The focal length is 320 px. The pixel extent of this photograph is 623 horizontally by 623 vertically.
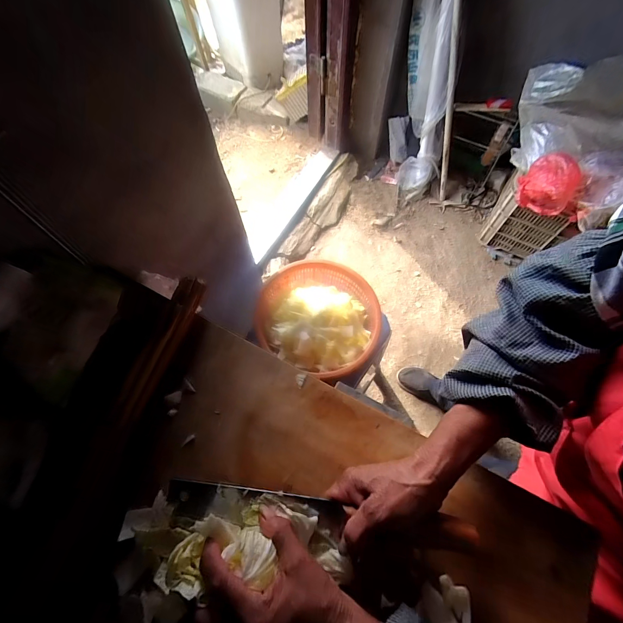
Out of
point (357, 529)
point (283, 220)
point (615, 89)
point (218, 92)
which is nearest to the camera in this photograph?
point (357, 529)

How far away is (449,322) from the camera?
1.32 m

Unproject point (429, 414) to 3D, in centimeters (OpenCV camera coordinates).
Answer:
(43.2, 37.6, 114.9)

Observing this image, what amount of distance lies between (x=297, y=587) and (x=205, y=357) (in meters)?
0.26

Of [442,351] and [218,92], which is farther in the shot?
[218,92]

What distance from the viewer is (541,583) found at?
0.30 metres

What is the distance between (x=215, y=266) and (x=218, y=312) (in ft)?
0.49

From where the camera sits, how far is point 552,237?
1.24 metres

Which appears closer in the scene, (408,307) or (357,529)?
(357,529)

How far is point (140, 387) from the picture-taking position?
15.81 inches

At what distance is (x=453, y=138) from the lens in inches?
54.91

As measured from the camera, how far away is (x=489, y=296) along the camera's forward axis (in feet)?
4.40

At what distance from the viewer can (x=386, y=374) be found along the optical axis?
1229mm

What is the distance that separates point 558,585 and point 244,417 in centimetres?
36.3

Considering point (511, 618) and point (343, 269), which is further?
point (343, 269)

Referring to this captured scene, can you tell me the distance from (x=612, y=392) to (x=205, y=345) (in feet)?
1.36

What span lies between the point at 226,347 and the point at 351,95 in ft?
4.76

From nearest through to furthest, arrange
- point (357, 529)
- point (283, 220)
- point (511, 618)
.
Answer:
point (357, 529) → point (511, 618) → point (283, 220)

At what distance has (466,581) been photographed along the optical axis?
0.31 m

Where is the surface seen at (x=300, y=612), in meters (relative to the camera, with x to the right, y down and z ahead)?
(-0.008, 0.228, 0.238)

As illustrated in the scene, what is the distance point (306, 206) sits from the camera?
4.901 feet

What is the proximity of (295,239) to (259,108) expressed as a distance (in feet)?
4.03

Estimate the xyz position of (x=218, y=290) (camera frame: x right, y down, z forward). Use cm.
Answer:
(-25.3, -5.7, 87.4)
